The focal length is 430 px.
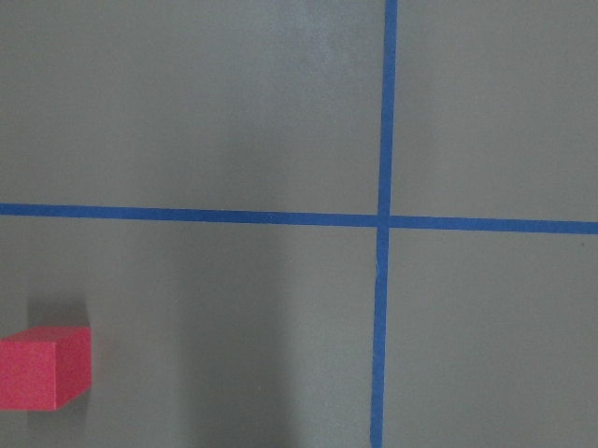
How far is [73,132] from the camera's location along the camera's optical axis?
367 mm

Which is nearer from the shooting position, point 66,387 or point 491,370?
point 66,387

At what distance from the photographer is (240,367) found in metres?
0.36

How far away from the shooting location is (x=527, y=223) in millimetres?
354

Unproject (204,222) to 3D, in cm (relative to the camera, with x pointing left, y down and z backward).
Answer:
(8.0, 0.0, -36.4)

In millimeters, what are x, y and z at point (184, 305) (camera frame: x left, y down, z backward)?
(97, 70, -364)

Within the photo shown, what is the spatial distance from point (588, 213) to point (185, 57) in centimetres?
35.9

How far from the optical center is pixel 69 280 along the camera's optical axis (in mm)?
367

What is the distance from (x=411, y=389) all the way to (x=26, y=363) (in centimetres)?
29.9

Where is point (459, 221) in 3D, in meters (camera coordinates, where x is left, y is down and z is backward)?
(-0.132, -0.001, -0.356)

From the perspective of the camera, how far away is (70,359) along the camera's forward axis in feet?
1.10

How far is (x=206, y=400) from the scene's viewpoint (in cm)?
36.4

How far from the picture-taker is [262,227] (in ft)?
1.19

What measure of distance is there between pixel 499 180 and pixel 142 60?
0.32 meters

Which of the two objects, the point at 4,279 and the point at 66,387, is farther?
the point at 4,279

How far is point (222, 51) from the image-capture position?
0.36 meters

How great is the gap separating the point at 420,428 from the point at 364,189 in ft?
0.67

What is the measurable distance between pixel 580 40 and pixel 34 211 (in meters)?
0.48

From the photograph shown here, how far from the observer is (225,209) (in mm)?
363

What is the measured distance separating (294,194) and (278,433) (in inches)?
7.93
